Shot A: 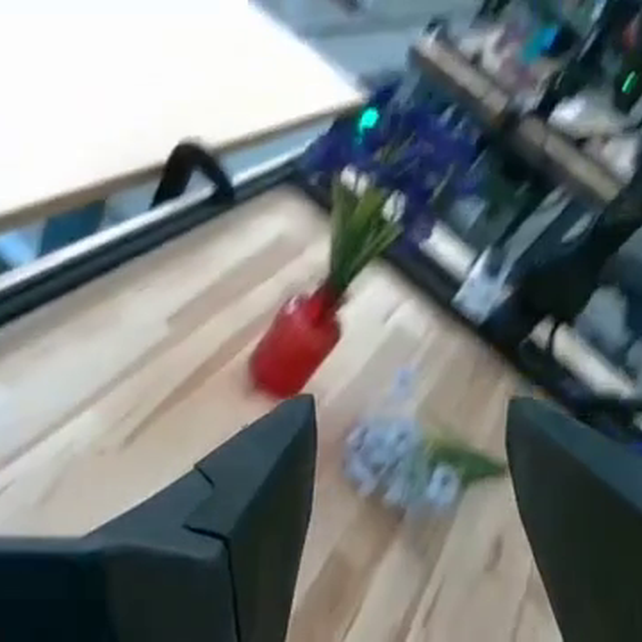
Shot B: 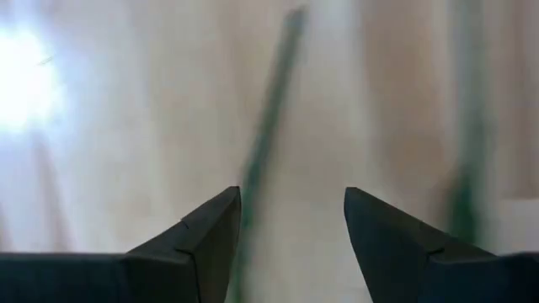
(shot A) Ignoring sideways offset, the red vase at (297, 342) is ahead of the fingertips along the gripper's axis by 0.380 m.
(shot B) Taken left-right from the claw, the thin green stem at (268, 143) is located 0.012 m to the left.
